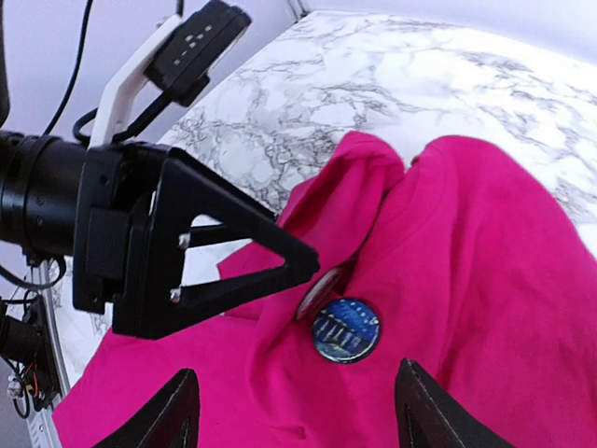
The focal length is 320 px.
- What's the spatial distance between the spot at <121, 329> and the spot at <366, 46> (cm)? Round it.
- ~45 cm.
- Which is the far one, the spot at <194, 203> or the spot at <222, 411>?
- The spot at <222, 411>.
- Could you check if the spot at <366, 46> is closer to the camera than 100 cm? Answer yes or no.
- Yes.
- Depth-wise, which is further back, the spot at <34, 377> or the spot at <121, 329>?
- The spot at <34, 377>.
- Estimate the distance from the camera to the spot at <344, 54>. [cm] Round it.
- ~41 cm.
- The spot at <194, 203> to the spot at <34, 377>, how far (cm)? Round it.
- ~43 cm.
